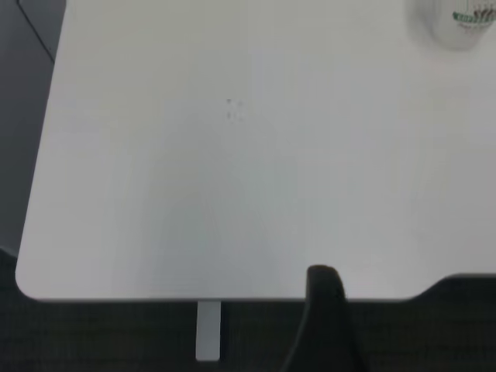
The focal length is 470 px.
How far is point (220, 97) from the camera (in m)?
0.57
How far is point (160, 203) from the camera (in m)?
0.52
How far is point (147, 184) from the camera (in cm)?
52.8
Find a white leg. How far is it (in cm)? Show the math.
Pixel: (209, 309)
Endpoints: (197, 331), (219, 331)
Size in the image = 219 - 197 = 22 px
True size ≈ 5.9 cm
Depth = focal length * true size / size in the image = 470 * 5.9 / 22 = 126.0 cm
